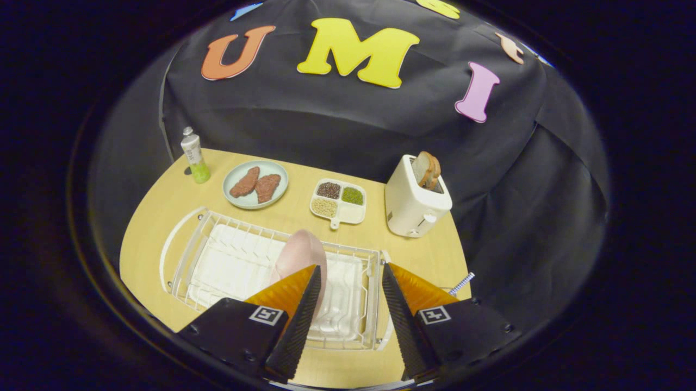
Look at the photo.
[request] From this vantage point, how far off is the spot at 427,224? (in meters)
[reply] 0.411 m.
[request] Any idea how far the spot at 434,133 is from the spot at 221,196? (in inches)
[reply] 29.8 in.
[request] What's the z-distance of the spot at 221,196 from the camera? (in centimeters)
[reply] 41.1 cm.
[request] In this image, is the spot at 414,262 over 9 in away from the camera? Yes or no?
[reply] Yes.
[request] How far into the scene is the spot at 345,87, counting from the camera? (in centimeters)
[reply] 44.1 cm.
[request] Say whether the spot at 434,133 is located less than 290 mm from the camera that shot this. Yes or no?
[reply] No.
